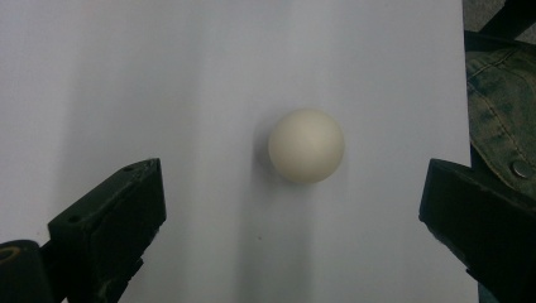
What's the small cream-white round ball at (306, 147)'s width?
39 mm
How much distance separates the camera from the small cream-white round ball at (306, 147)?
131 mm
